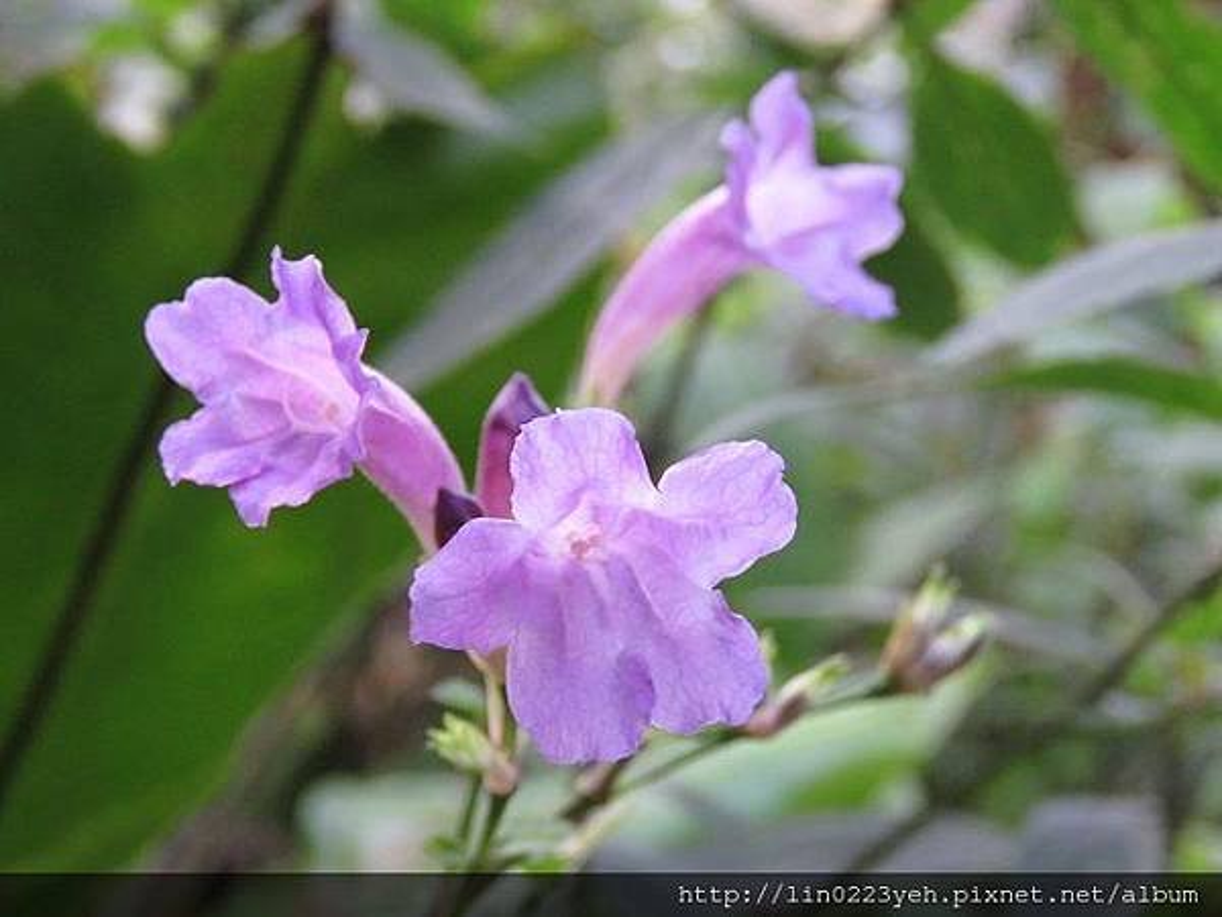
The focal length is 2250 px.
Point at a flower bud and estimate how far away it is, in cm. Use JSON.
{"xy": [502, 441], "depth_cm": 18.8}
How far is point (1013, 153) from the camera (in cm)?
26.8
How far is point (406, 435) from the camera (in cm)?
19.1
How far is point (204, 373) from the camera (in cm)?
18.5
